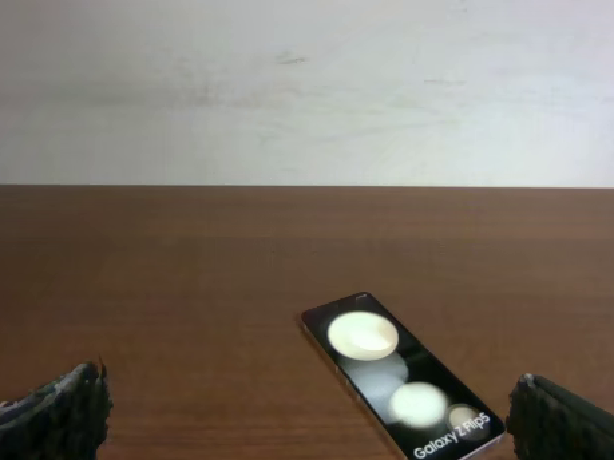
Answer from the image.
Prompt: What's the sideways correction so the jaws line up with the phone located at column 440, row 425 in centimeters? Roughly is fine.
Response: 8 cm right

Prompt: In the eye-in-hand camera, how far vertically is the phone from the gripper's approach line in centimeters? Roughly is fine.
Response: 16 cm down

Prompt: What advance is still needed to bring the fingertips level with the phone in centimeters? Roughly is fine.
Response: 13 cm

